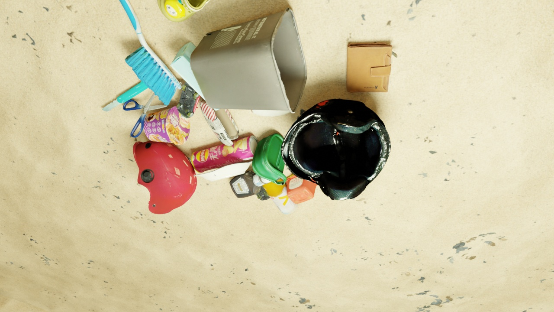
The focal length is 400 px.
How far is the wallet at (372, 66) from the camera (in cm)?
98.7
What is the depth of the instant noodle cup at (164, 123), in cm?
116.3
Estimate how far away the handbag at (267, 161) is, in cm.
117.5
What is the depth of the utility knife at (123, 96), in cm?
115.6
